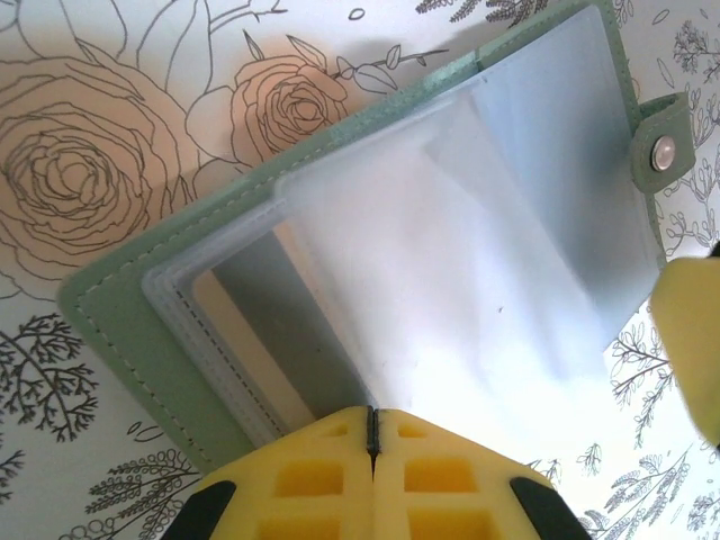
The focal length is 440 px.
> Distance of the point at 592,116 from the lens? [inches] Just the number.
5.2
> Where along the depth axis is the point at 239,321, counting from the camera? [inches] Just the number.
3.4
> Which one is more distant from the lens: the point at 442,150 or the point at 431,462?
point at 442,150
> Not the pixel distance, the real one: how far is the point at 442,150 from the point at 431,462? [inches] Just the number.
2.9
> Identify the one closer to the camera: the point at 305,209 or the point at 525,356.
point at 305,209
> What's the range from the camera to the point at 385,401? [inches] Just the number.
4.2
